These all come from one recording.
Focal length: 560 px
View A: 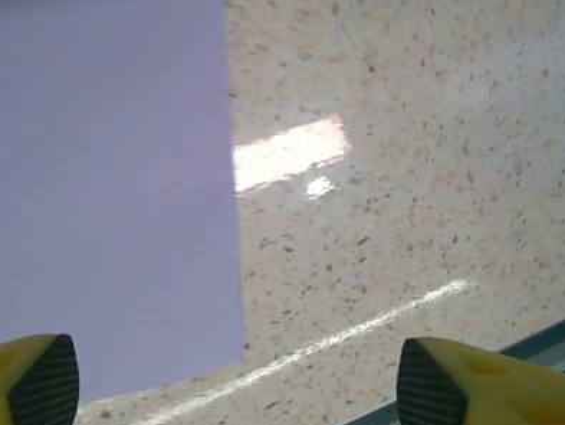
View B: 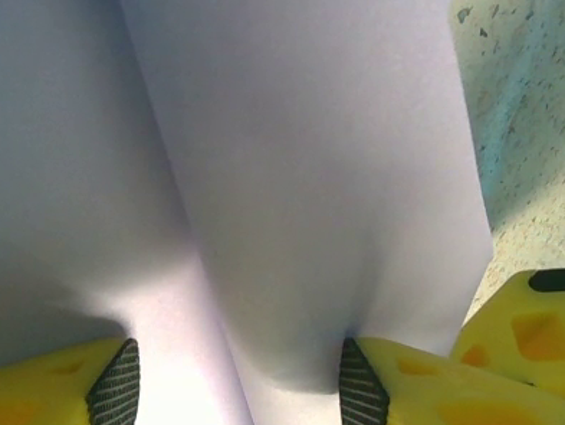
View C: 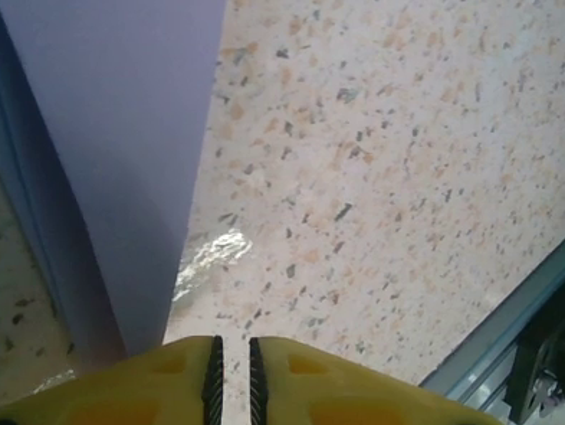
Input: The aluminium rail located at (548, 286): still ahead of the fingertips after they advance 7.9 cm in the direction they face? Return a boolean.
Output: true
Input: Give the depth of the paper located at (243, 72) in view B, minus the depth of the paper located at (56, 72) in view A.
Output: -10 cm
